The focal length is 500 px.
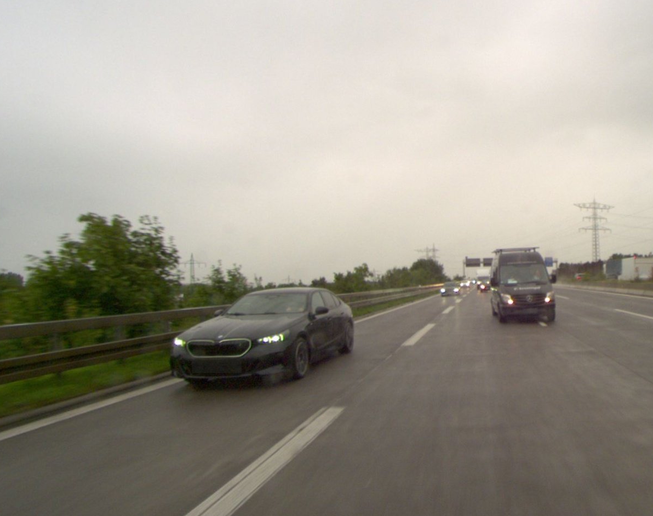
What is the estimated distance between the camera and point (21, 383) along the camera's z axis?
8.07 metres

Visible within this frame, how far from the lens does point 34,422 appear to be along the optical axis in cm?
767

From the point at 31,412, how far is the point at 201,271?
1388 cm

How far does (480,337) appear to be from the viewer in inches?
531

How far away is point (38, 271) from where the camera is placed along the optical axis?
16.7 metres

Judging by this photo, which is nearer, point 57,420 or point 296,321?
point 57,420

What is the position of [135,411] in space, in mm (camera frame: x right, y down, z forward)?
(-2446, 2150, 7953)

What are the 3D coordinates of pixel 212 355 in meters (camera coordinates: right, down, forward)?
(-1.52, 1.47, 8.23)

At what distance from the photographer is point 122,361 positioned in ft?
32.1

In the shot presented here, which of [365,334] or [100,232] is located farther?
[100,232]

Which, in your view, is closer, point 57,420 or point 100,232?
point 57,420

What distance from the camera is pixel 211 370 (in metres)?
8.18

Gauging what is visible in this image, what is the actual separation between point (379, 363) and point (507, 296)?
9306 mm

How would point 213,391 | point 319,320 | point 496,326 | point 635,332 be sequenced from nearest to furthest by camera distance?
1. point 213,391
2. point 319,320
3. point 635,332
4. point 496,326

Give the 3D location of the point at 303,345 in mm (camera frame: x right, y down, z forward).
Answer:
(-267, 1497, 8905)

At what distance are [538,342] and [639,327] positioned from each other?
13.8 ft

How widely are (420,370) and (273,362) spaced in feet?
8.76

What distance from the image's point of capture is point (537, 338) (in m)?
12.1

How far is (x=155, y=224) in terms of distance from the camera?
1904cm

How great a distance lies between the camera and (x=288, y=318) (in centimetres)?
1003

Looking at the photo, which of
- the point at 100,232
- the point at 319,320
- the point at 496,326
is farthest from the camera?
the point at 100,232

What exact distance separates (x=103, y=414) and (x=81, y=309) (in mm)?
9727

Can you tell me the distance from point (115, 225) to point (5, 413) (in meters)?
11.3
